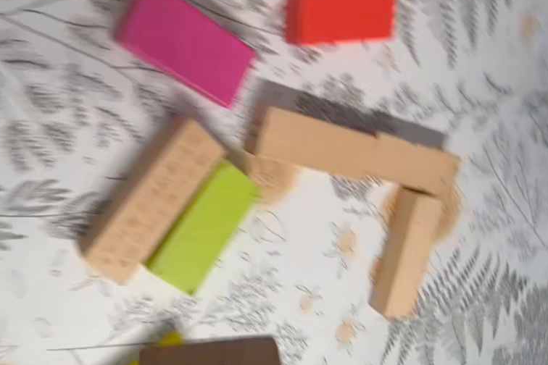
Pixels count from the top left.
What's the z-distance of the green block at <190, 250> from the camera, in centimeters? About 23.0 centimeters
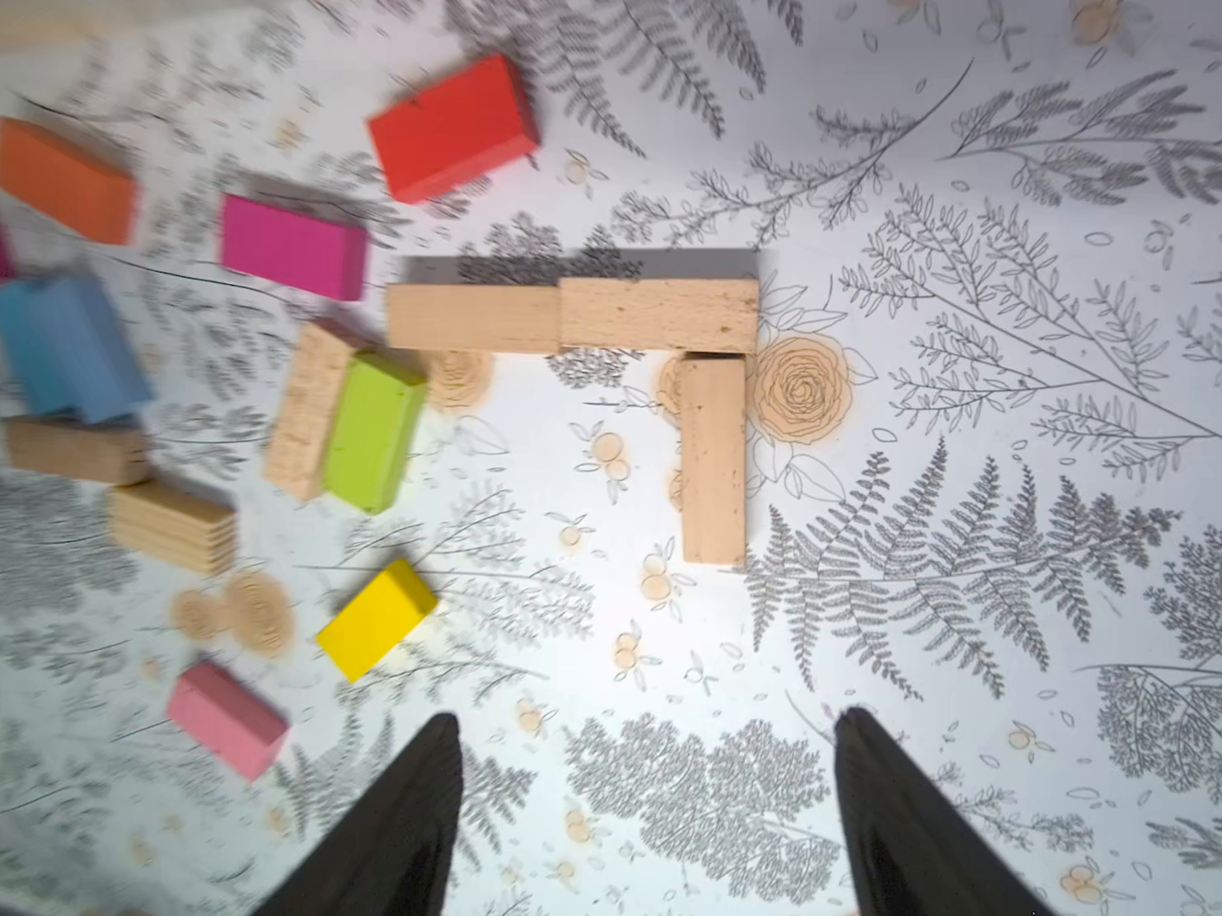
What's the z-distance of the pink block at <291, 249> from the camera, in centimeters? About 22.9 centimeters
